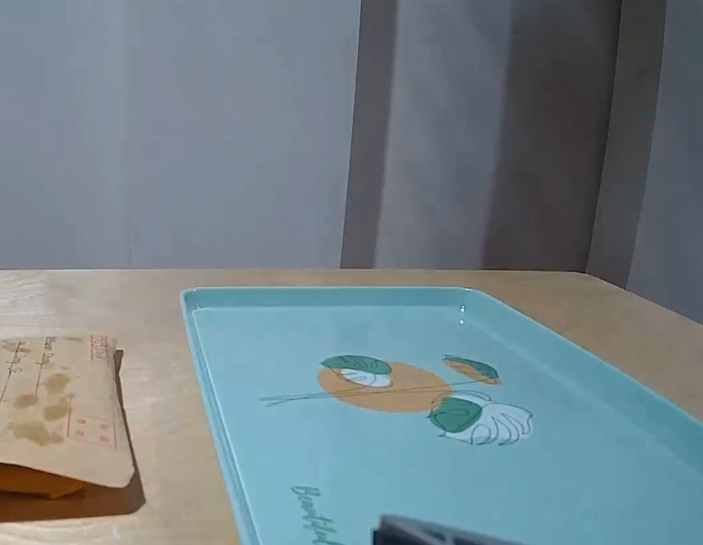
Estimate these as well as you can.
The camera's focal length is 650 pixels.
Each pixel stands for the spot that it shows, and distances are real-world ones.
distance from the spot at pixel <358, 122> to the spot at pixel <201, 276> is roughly 1.25 meters
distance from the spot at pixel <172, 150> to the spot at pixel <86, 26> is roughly 0.38 meters
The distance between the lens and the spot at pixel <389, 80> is 1.75 meters.
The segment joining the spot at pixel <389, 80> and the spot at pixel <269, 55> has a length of 0.41 meters.
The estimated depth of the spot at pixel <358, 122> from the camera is 1.75 meters.
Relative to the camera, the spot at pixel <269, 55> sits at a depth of 1.45 meters.
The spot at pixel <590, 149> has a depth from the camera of 1.99 meters.
